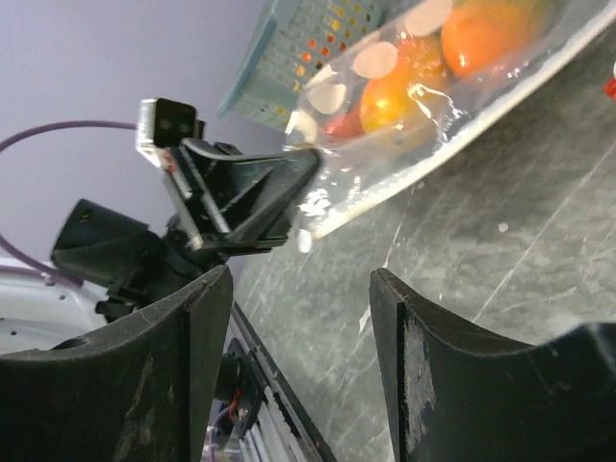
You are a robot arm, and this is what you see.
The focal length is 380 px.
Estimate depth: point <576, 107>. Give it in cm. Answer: 24.0cm.
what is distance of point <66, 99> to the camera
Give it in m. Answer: 0.702m.
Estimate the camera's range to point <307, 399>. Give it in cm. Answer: 39.8cm.
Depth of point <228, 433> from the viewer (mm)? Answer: 538mm.
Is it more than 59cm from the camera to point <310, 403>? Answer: No.
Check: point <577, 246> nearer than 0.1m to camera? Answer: No.
